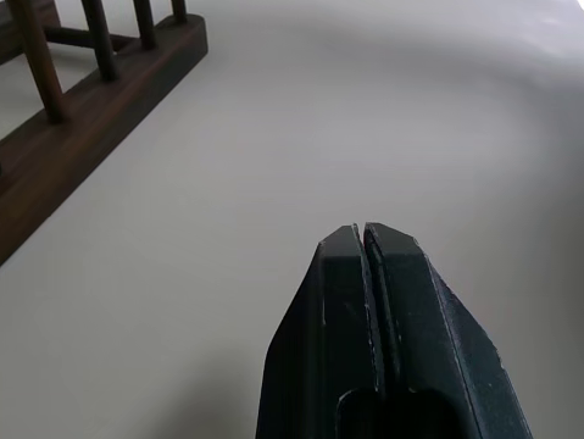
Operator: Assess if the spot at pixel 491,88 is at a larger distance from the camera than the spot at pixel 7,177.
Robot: yes
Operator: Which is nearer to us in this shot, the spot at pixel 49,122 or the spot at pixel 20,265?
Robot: the spot at pixel 20,265
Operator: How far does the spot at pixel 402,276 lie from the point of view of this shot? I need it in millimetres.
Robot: About 74mm.
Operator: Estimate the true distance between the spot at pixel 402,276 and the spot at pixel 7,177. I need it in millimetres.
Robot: ~147mm
